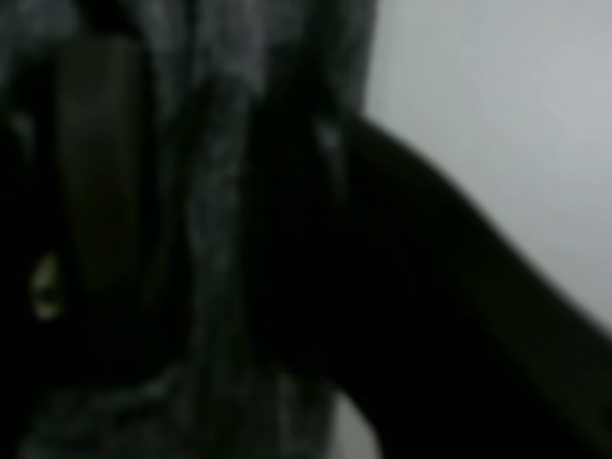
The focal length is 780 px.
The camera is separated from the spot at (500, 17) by 127 mm.
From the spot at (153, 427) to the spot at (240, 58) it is 52 mm.
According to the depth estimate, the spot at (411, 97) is 126 mm from the camera.
